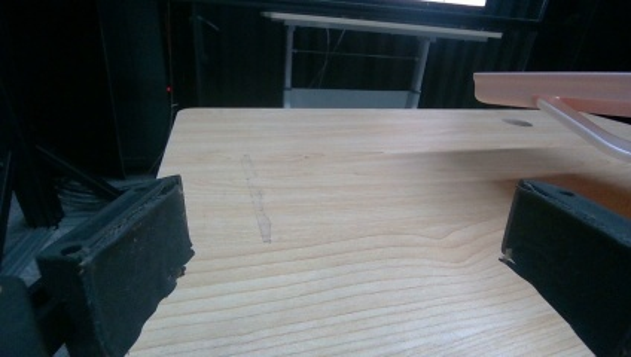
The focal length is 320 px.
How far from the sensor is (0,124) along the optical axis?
39.67 inches

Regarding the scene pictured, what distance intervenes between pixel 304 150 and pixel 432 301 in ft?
0.881

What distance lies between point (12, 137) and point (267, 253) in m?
1.235

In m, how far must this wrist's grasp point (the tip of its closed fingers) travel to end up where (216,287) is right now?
0.152

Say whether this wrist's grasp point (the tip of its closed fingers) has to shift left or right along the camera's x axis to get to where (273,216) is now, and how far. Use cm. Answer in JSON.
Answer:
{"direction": "left", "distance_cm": 5.0}

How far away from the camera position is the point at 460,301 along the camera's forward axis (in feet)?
0.743

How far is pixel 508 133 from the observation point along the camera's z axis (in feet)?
1.861

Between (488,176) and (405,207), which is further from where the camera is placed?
(488,176)

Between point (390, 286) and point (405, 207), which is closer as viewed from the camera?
point (390, 286)

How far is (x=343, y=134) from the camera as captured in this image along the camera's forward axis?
50.7 centimetres

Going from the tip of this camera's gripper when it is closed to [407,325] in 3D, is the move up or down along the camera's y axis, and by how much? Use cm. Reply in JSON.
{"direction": "down", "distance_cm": 8.7}

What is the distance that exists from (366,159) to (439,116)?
28.2cm

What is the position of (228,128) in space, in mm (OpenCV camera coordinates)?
(-135, -78, 501)

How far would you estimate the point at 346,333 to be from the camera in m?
0.199

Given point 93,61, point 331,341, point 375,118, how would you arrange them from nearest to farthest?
point 331,341 < point 375,118 < point 93,61

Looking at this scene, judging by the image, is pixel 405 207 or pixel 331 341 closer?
pixel 331 341

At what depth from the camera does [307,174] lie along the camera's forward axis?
382 mm

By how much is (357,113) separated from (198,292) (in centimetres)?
47.1

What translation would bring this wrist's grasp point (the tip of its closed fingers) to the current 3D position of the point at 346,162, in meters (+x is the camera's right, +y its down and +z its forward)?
(0.030, -0.028, 0.305)

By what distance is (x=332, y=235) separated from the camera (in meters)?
0.284

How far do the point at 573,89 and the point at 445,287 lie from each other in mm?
256

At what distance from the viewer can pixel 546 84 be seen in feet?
1.144

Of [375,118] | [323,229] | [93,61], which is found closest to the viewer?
[323,229]

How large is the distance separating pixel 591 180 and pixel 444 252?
0.945 feet

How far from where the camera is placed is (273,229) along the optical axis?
28.7 centimetres

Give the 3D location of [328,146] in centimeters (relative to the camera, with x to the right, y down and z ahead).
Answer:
(1.8, -4.6, 46.2)

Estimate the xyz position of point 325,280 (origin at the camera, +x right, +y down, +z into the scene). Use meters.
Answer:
(0.007, 0.075, 0.237)
